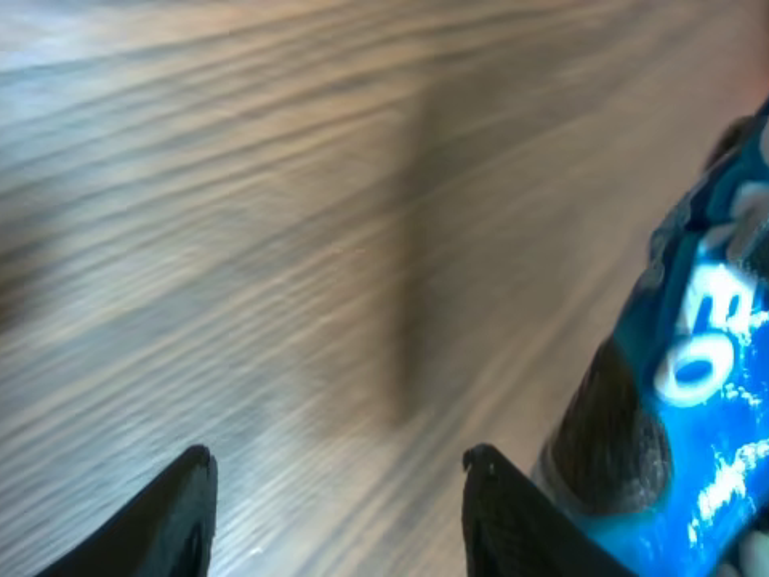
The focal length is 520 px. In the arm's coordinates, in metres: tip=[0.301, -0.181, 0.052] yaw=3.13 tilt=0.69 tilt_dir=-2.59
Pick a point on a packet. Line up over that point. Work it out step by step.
Packet: pixel (732, 369)
Going straight down, the gripper lands at: (198, 386)
Gap right in the image ≈ 0.074 m
Gap up in the image ≈ 0.017 m
Image right, in the arm's axes = (cos(yaw), sin(yaw)) = (cos(3.13), sin(3.13)) = (-1.000, 0.012)
Image up, in the arm's axes = (-sin(yaw), cos(yaw)) = (-0.012, -1.000)
Move = gap right × image right + gap up × image up = 0.074 × (-1.000, 0.012) + 0.017 × (-0.012, -1.000) = (-0.074, -0.016) m
Goal = tip + move = (0.301, -0.181) + (-0.074, -0.016) = (0.227, -0.197) m
Length of the move = √((-0.074)² + (-0.016)²) = 0.076 m
Lined up before the move (within 0.02 m)? 0.076 ≥ 0.02, so no
